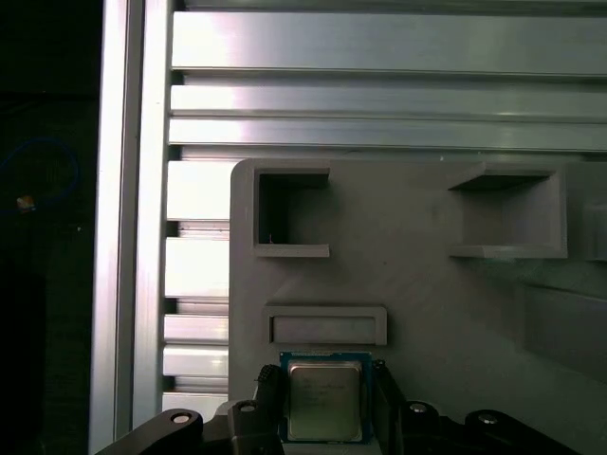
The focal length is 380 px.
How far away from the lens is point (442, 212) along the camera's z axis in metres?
0.185

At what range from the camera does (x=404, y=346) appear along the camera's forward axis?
0.183 metres

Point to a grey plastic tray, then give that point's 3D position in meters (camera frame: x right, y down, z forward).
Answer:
[427, 313], at (0.061, 0.040, 0.184)

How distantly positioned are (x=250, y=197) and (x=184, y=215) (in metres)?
0.062

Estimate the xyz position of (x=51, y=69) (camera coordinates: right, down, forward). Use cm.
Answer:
(-72.4, -46.6, 106.4)

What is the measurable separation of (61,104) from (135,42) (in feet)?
3.567

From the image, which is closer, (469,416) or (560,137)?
(469,416)

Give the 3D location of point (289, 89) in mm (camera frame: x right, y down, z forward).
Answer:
(-7, -75, 196)

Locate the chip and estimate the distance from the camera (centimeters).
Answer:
[323, 403], 14.7 centimeters

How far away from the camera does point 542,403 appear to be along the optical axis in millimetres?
183

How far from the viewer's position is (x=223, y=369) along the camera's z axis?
19.1 cm

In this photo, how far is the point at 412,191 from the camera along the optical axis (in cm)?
18.6

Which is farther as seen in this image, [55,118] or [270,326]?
[55,118]

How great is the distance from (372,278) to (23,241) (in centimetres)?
119.4

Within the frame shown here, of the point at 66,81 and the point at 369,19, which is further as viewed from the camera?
the point at 66,81

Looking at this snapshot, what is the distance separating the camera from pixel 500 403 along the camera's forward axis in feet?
0.599

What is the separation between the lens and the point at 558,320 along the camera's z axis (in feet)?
0.512

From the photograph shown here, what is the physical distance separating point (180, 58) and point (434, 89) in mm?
135

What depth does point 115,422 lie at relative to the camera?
19.1 cm
